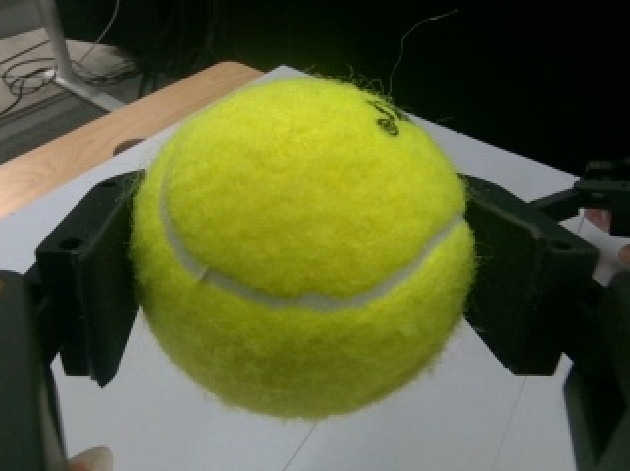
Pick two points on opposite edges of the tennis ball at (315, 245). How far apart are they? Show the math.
Actual span ≈ 6.7 cm
Opposite edges: (137, 277), (462, 220)
Span in pixels = √((462 - 137)² + (277 - 220)²) = 330 px
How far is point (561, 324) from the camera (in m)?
0.08
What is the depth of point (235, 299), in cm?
7.7
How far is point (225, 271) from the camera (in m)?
0.08
